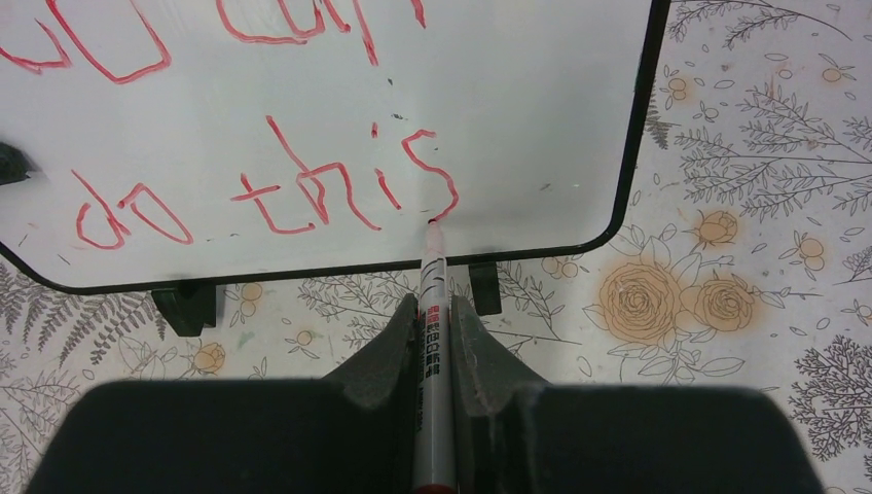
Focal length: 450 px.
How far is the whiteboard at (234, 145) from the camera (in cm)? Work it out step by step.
Real size ≈ 24.5 cm
Opposite edges: (10, 145), (638, 145)
Size in pixels = 638 - 10 = 628 px
Distance from the camera = focal length × real size / size in pixels = 450 × 24.5 / 628 = 17.6 cm
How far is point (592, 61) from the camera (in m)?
0.14
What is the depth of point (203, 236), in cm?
20.7
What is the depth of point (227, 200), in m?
0.19
